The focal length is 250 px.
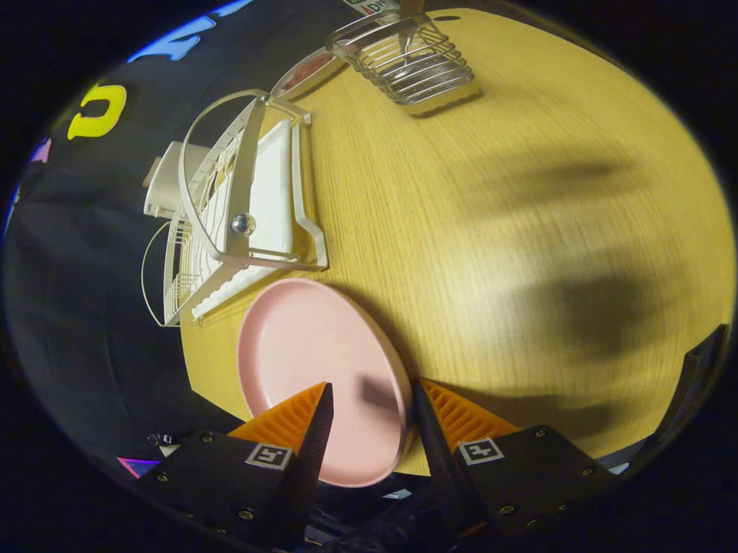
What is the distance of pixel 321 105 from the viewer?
0.251 meters

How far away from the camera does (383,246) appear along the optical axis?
0.527ft

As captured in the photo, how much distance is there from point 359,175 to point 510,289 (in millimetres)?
146

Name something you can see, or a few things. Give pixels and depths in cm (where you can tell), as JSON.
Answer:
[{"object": "plate", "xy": [319, 369], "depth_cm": 18.2}, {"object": "spoon", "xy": [405, 34]}, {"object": "table", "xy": [503, 230], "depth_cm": 11.5}, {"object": "white rack", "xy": [241, 207], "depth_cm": 15.1}]

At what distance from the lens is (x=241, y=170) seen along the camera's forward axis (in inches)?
6.23

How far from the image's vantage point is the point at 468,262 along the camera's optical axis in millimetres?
125

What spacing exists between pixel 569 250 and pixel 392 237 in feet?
0.343

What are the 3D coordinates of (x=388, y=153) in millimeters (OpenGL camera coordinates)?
(14, 108, -171)

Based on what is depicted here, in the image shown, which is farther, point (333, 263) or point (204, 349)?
point (204, 349)

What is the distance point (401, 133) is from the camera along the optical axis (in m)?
0.166

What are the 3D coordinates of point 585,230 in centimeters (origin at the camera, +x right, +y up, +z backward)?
(10.4, 2.7, -8.6)

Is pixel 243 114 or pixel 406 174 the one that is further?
pixel 243 114

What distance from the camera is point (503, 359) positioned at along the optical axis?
10.6 centimetres

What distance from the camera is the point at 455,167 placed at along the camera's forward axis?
0.136 m

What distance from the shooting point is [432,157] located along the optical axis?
14.7 cm

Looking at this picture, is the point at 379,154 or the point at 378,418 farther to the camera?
the point at 379,154

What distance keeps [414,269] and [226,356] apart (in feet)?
1.028

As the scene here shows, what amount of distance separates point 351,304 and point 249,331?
0.449ft
